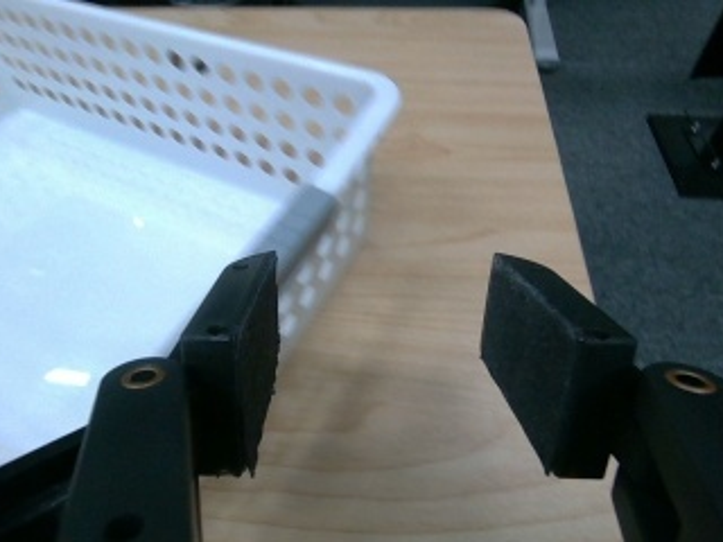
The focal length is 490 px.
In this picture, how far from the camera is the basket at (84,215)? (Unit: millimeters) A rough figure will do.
about 260 mm
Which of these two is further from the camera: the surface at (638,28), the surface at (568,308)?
the surface at (638,28)
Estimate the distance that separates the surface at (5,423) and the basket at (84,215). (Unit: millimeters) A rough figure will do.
about 117 mm
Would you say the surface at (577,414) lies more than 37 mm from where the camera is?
yes
